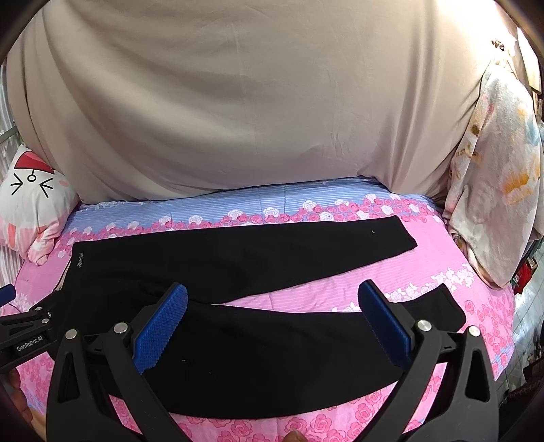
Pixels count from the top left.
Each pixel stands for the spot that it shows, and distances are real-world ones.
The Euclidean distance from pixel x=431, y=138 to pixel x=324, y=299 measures fifty-one centimetres.
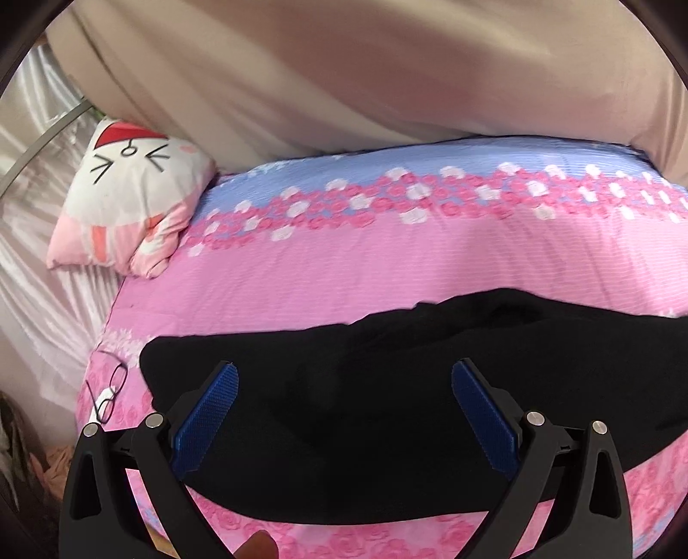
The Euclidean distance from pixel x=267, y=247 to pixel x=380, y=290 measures nineteen centimetres.
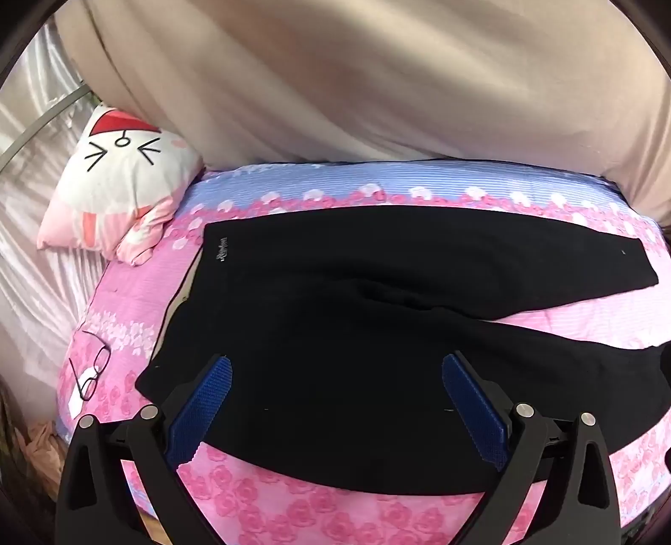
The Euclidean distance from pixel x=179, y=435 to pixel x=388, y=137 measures forty-eight centimetres.
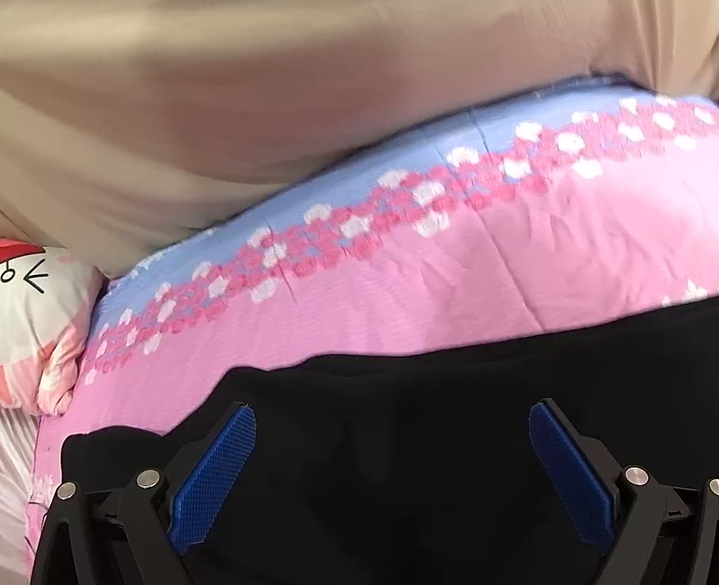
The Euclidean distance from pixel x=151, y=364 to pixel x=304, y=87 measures thirty-seven centimetres.
